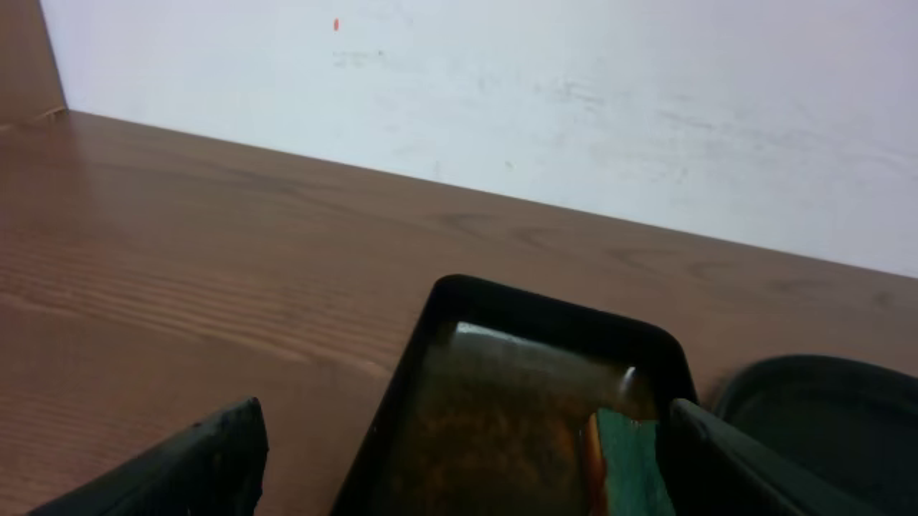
Input: How far past the fingertips, in the pointing direction, is the small tray at pixel <521, 359>? [centimetres] Round it. Format: JSON
Output: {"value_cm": 21}
Input: The small tray at pixel <521, 359> on the left side of the tool? Format: JSON
Output: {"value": false}
